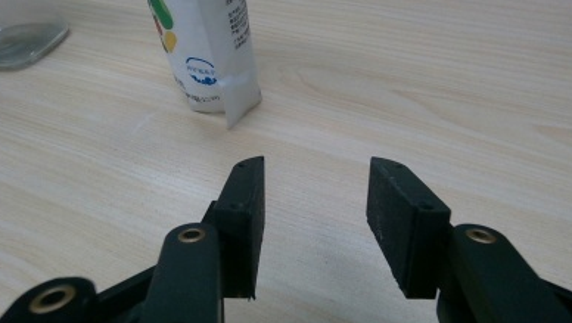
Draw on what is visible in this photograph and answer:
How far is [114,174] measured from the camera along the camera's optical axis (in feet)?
0.581

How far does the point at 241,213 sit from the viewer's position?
0.071 meters

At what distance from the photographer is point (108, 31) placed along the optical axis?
0.907 feet

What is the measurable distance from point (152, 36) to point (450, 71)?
0.779 feet

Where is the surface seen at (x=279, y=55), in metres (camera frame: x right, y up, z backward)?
(-0.005, 0.082, -0.247)

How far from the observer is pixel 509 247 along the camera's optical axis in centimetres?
6.4

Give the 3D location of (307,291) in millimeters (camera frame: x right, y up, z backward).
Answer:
(9, -55, -136)

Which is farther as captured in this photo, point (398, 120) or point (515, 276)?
point (398, 120)

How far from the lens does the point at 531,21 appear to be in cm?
27.3

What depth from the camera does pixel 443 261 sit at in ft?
0.239

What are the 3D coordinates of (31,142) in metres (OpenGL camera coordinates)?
(-0.154, 0.012, -0.194)

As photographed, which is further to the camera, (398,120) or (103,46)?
(103,46)

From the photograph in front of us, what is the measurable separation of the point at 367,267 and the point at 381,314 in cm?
2.0

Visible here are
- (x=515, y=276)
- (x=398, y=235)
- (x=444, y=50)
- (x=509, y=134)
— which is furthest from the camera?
(x=444, y=50)

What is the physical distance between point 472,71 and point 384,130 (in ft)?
0.313

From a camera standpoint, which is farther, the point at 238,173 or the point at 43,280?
the point at 43,280

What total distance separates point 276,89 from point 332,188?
8.8 cm

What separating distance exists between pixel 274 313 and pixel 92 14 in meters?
0.314

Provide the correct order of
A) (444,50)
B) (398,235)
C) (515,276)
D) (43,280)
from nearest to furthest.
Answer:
(515,276), (398,235), (43,280), (444,50)

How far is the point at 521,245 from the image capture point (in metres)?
0.146

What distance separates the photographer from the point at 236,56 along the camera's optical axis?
168mm

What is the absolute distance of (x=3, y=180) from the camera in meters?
0.176

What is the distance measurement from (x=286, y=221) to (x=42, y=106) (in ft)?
0.609
